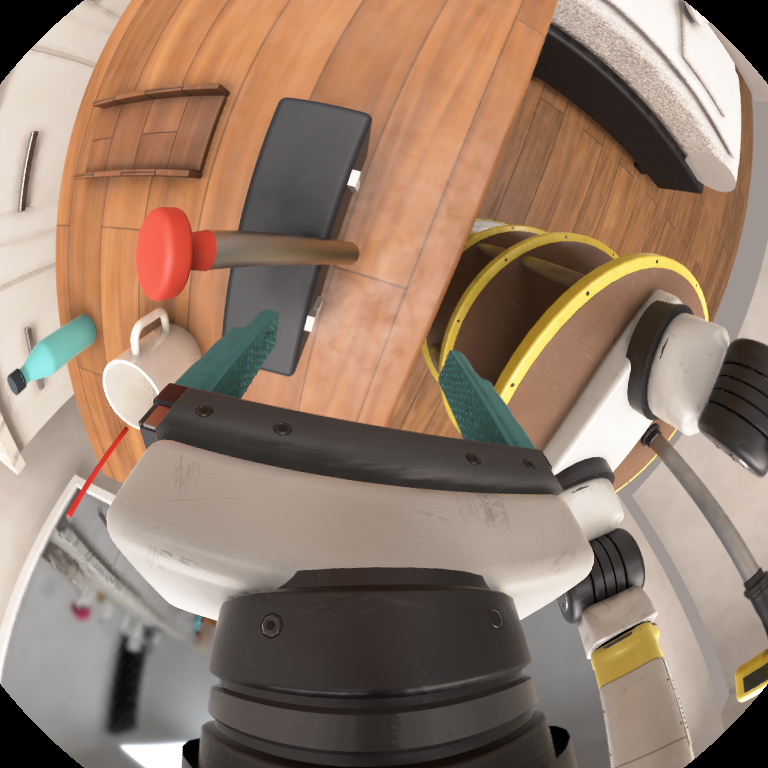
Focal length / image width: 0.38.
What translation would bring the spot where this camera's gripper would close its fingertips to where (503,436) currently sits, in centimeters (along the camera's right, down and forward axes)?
(6.2, 4.5, -7.2)

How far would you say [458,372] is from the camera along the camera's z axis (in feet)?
0.55

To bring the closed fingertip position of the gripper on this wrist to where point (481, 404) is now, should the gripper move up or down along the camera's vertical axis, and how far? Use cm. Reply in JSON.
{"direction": "down", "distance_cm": 3.3}

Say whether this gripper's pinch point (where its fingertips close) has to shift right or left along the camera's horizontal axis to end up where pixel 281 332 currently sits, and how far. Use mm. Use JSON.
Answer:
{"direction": "left", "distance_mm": 67}

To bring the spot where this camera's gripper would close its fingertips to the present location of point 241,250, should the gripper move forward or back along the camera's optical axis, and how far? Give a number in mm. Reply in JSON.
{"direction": "back", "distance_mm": 64}

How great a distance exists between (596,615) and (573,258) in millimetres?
597

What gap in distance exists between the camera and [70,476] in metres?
0.71

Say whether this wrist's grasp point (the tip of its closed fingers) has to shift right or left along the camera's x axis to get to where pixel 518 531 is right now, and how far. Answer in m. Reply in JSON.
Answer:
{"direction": "right", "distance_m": 0.044}

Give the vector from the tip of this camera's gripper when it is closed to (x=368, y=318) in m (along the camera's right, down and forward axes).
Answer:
(-0.005, -0.057, 0.170)

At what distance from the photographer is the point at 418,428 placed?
1.53 metres

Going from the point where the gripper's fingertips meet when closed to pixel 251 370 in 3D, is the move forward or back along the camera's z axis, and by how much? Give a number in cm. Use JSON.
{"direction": "back", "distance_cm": 5.0}

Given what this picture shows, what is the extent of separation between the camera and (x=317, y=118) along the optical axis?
13.7 centimetres

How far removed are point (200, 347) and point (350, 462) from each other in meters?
0.38

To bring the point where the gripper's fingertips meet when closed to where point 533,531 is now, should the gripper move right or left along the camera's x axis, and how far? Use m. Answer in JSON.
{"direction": "right", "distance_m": 0.048}

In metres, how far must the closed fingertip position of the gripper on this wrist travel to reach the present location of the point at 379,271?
0.18

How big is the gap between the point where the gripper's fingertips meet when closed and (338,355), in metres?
0.20

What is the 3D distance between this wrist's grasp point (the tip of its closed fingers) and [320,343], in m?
0.20

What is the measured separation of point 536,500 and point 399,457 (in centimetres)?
3.8

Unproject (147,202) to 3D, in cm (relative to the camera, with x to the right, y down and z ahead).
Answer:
(-30.0, -23.0, 23.5)

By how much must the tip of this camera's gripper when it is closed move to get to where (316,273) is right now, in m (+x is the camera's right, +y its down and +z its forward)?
(-0.036, -0.057, 0.016)
